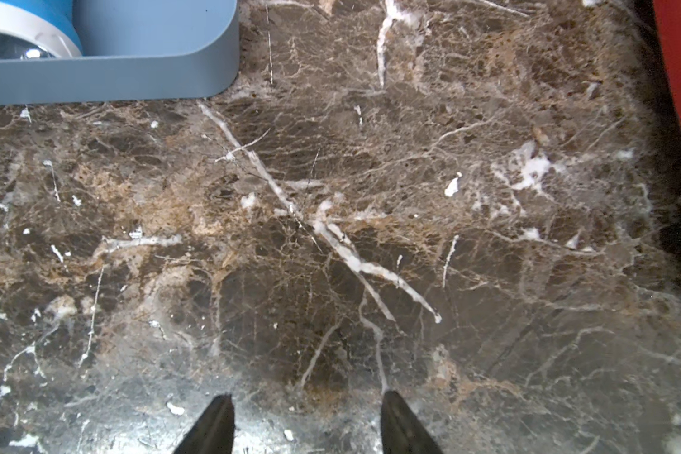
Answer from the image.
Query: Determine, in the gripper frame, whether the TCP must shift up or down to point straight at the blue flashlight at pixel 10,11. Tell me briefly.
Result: The gripper should go up.
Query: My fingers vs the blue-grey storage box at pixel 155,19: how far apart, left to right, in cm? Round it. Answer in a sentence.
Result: Measured left/right from the fingertips, the blue-grey storage box at pixel 155,19 sits 9cm to the left.
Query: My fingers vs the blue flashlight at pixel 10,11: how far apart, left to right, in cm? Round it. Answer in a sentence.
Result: Measured left/right from the fingertips, the blue flashlight at pixel 10,11 sits 13cm to the left.
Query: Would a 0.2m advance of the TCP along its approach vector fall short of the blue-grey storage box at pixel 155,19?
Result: no
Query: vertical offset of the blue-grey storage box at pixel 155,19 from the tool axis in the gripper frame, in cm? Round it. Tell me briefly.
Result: It's 12cm up in the gripper's frame.
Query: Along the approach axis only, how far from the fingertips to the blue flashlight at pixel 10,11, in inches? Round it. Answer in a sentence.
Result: Counting only the direction the gripper points, the blue flashlight at pixel 10,11 is ahead of the jaw tips by 4in.
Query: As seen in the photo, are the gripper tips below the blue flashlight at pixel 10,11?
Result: Yes.
